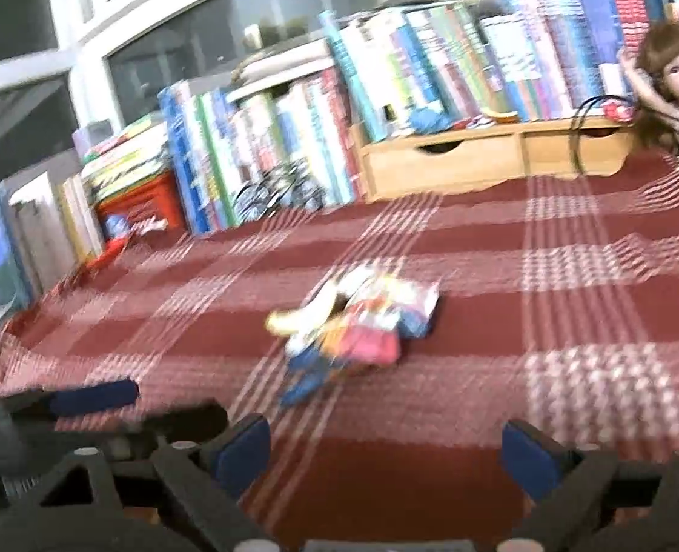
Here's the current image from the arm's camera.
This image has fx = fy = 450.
which nearer the spot at (104, 353) vs the spot at (283, 81): spot at (104, 353)
which nearer the spot at (235, 291) vs the spot at (162, 134): spot at (235, 291)
dist the spot at (104, 353) to the spot at (283, 81) (cm): 51.9
real distance the spot at (162, 134) to the spot at (527, 143) (cm): 64.4
depth to the spot at (527, 143) (cm): 61.5
the spot at (450, 122) camera depth (cm): 67.4
measured depth of the spot at (205, 257) (cm): 66.9
